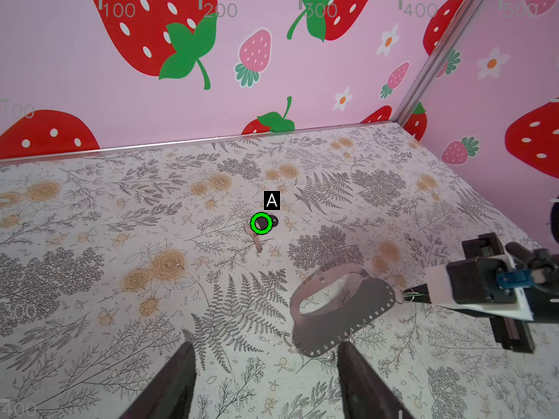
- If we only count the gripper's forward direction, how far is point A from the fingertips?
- 0.288 m
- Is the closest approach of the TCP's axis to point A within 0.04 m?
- No
